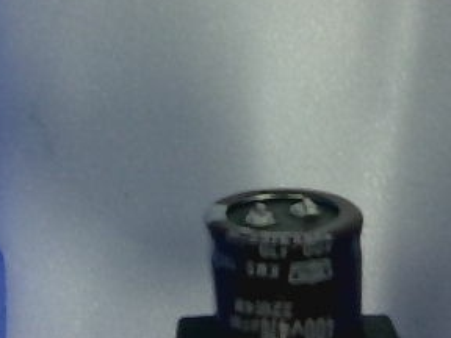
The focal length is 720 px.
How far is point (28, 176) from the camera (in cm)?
20.3
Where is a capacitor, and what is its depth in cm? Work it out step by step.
Position in the image: (285, 244)
Opposite edges: (221, 328), (359, 328)
Size in pixels = 359 - 221 = 138 px
True size ≈ 2.5 cm
Depth = focal length * true size / size in pixels = 720 * 2.5 / 138 = 13.0 cm
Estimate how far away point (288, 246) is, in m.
0.125
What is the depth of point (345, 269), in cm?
12.9
